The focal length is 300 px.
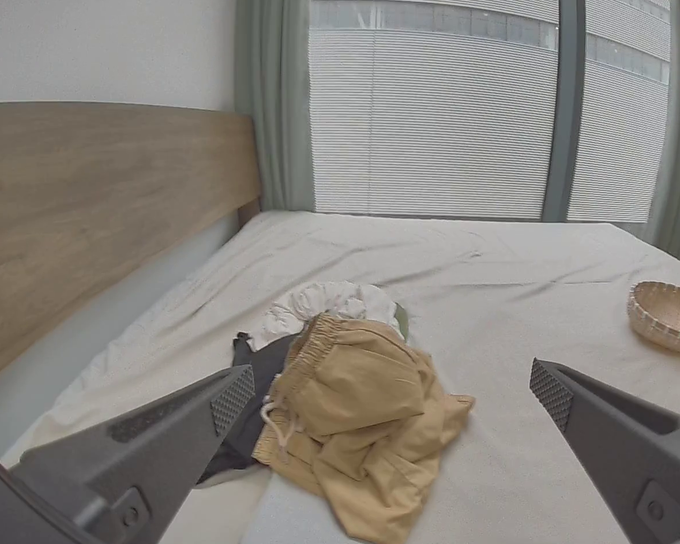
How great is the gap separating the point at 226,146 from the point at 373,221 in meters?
0.70

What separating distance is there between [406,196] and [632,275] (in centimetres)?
107.8

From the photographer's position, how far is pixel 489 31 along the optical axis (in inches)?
42.00

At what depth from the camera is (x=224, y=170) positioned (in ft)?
3.52

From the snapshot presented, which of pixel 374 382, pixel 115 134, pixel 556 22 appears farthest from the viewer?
pixel 556 22

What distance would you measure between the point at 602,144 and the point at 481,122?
72.1cm

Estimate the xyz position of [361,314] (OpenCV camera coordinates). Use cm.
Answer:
(4.5, 9.0, 63.2)

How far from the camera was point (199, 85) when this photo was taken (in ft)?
3.05

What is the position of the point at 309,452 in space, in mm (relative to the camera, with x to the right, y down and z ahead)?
(-44, 235, 368)

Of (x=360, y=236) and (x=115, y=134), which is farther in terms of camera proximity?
(x=360, y=236)

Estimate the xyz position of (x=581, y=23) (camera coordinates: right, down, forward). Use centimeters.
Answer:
(120.1, -121.8, 85.9)

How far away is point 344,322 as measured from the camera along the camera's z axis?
0.39m

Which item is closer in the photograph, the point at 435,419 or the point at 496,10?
the point at 435,419

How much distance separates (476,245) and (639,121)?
4.442 ft

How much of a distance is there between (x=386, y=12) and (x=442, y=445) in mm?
1670

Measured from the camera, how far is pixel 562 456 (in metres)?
0.34

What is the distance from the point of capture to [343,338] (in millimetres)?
372

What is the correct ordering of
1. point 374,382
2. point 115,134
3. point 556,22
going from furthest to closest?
1. point 556,22
2. point 115,134
3. point 374,382

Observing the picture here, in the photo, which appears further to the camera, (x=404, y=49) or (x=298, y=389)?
(x=404, y=49)

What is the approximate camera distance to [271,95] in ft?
3.88

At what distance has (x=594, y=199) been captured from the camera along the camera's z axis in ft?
4.16

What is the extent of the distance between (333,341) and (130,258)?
1.881 feet

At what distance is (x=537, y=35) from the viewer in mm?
1028
